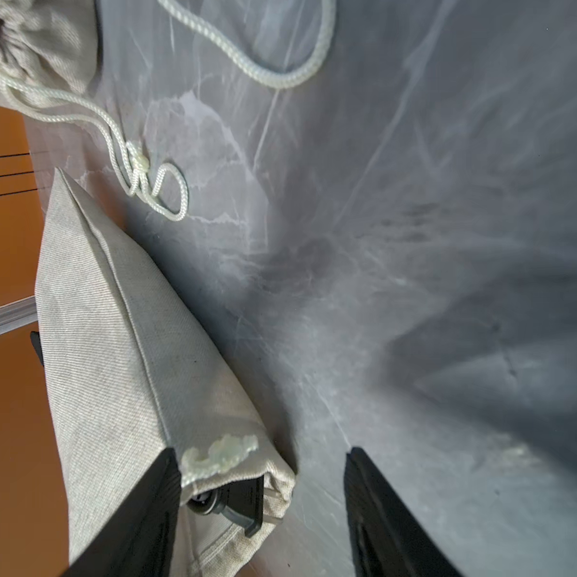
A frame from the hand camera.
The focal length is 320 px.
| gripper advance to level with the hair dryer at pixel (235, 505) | 4cm |
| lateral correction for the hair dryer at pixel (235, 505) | left |
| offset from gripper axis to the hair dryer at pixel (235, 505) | 1cm left; 8cm down |
